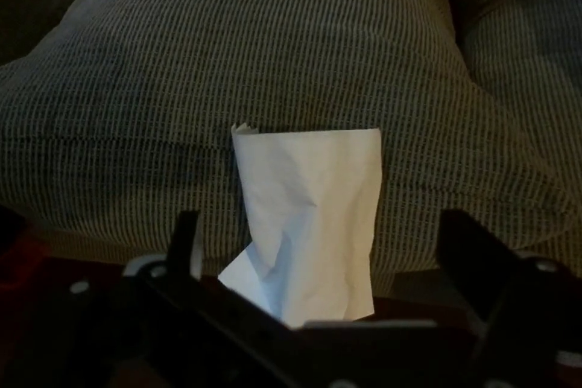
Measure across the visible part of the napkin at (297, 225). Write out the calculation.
Actual span ≈ 11.0 cm
Edges: (247, 222), (374, 230)
Apparent span = √((374 - 247)² + (230 - 222)²) = 127 px
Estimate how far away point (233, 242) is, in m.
0.40
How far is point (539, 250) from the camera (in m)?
0.40
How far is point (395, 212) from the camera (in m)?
0.37
